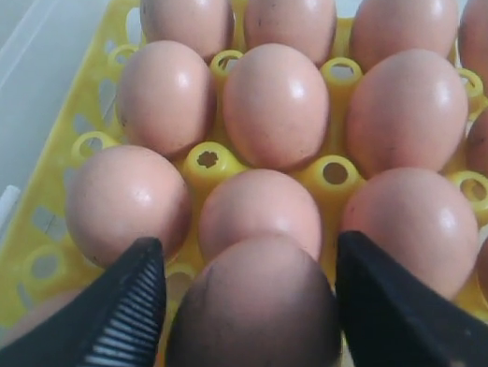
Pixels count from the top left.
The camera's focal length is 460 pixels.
What is the fingertip distance to the brown egg at [254, 316] (metres)? Reply in plain English. Estimated at 0.025m.
